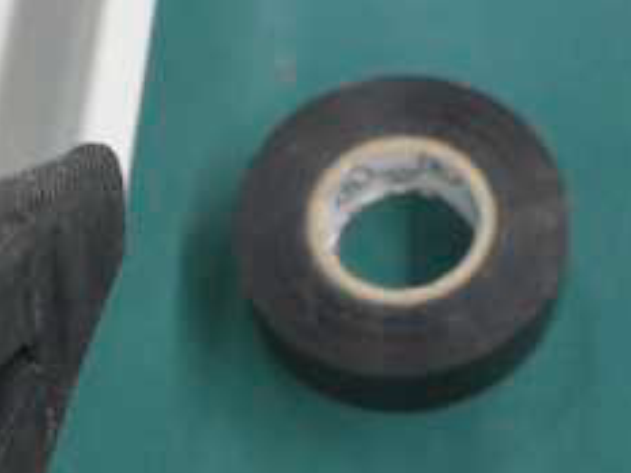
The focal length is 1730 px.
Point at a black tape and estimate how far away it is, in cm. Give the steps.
Position in the image: (387, 354)
Edge pixels: (237, 244), (567, 244)
Size in the image = 567 − 237 = 330 px
Physical size ≈ 6.4 cm
Distance = focal length × physical size / size in the image = 1730 × 6.4 / 330 = 33.6 cm
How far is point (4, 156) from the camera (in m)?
0.367
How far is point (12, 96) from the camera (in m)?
0.375
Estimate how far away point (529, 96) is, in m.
0.373
